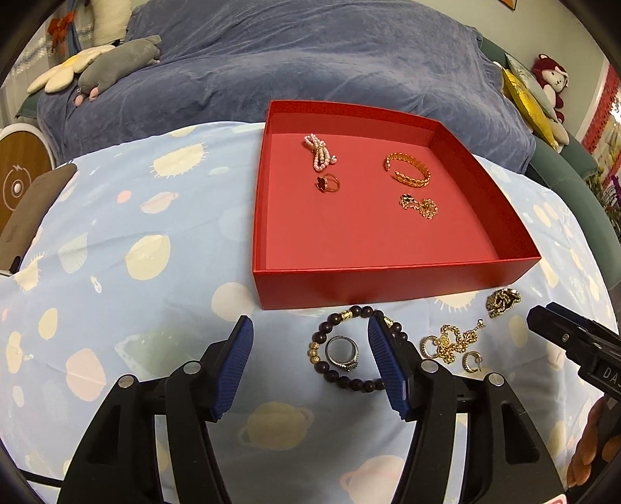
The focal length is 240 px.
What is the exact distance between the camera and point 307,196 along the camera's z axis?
0.714 ft

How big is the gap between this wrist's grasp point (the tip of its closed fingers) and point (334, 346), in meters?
0.03

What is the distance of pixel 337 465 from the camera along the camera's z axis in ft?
0.34

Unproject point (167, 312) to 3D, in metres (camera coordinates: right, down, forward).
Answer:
(-0.100, 0.036, 0.143)

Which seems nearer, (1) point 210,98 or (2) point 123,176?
(2) point 123,176

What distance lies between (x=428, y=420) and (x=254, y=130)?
13.18 inches

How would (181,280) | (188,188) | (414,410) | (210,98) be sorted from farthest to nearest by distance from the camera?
(210,98)
(188,188)
(181,280)
(414,410)

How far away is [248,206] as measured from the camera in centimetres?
20.2

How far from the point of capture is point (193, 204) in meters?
0.20

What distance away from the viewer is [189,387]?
62 mm

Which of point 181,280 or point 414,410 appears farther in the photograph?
point 181,280

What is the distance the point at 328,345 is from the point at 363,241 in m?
0.09

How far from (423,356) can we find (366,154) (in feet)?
0.77

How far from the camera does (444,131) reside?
0.26 m

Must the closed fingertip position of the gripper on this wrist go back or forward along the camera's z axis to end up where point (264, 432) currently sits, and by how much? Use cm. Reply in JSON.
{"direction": "back", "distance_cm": 2.0}

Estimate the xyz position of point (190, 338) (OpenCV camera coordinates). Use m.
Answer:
(-0.078, 0.050, 0.136)

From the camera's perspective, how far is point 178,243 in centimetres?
17.4

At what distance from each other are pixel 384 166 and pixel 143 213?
0.27 meters

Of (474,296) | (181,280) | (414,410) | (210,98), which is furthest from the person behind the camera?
(210,98)

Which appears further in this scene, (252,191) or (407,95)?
(407,95)

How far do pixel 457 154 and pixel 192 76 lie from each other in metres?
0.77

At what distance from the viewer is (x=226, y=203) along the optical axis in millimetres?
203

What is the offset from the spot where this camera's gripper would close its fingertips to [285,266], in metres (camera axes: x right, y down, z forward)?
(-0.019, -0.031, 0.043)

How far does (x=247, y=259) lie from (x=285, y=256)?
2.9 centimetres

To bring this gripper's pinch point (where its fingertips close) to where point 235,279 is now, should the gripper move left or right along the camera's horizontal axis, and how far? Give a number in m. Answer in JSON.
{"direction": "left", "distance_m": 0.054}

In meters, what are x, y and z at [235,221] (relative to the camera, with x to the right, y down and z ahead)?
(-0.064, -0.033, 0.192)

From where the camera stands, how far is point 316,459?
104 mm
